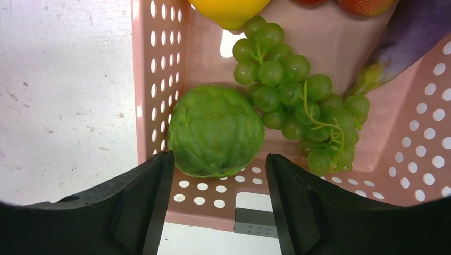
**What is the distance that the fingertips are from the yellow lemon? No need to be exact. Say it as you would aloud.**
nine centimetres

